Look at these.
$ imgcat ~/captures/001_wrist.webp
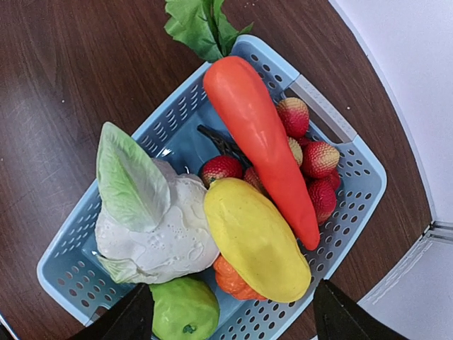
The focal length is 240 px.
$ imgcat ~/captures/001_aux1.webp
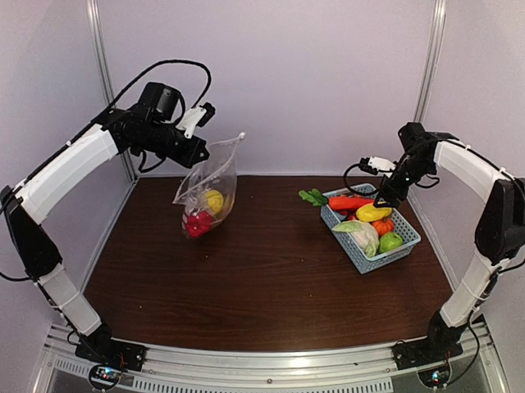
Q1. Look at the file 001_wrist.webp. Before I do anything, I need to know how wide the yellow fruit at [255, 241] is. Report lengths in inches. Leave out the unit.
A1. 2.0

